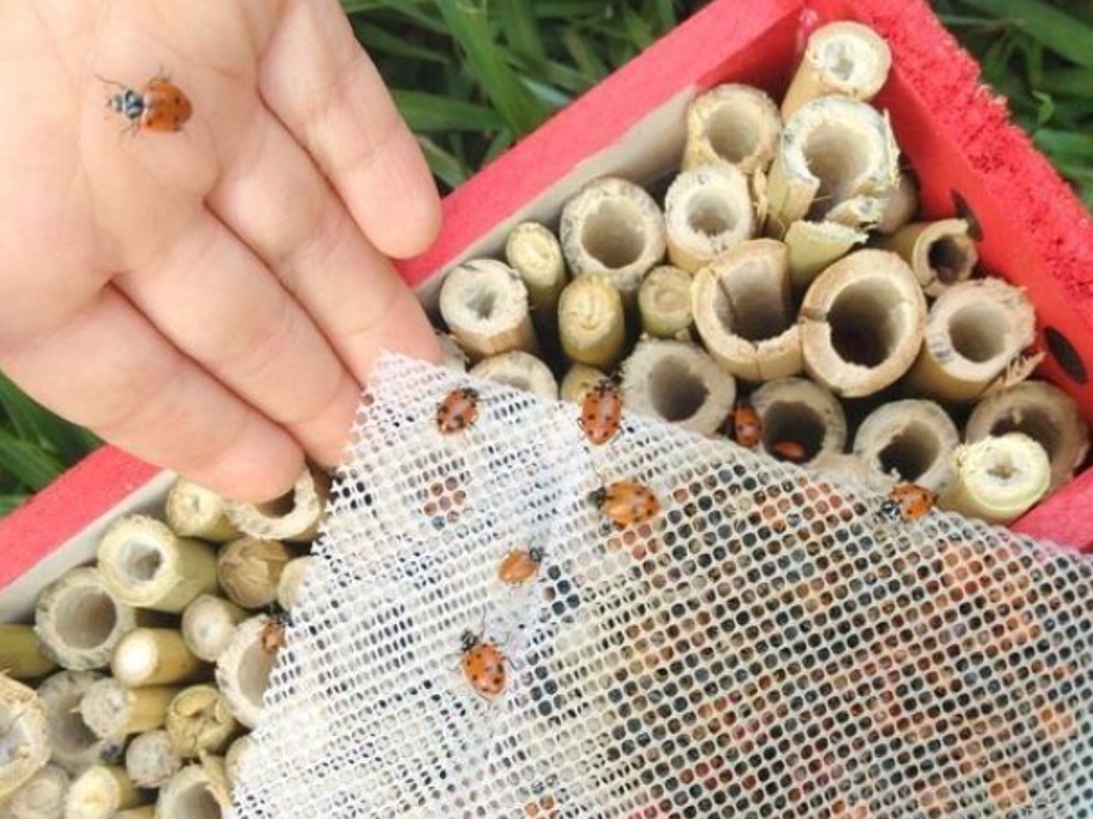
What depth would a depth sensor at the camera report for the split bamboo piece at <863, 323>? Measure in millimeters. 265
Estimate the distance between the camera and the surface at <125, 26>. Measure in millimeters. 246
Quick one: depth of the ladybug at <152, 105>? Measure in millimeters. 239
How much distance separates the camera from the surface at <875, 307>? Measure in millimeters. 260
